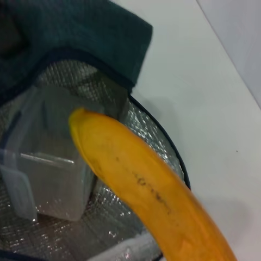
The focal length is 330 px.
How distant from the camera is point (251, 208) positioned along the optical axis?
403mm

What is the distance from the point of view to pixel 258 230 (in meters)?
0.392

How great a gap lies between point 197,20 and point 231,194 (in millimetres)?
286

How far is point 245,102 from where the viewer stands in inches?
18.54

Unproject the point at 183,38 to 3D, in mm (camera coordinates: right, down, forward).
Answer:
(83, -144, 515)

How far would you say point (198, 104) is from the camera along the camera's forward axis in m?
0.464

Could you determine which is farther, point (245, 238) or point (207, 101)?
point (207, 101)

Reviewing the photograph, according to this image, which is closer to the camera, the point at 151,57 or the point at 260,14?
the point at 260,14

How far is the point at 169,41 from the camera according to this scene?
0.511 metres

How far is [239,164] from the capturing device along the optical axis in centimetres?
42.8

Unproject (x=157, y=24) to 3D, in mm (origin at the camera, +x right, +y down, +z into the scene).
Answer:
(43, -169, 526)

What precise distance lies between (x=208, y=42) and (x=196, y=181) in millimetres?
230

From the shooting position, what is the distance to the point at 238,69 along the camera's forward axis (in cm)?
46.5

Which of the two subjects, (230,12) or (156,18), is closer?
(230,12)

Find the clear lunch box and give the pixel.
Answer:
(48,172)

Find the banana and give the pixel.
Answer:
[143,184]

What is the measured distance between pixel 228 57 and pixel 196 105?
3.65 inches

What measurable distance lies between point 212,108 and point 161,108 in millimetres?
73

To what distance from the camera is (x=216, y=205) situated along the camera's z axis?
1.309 feet
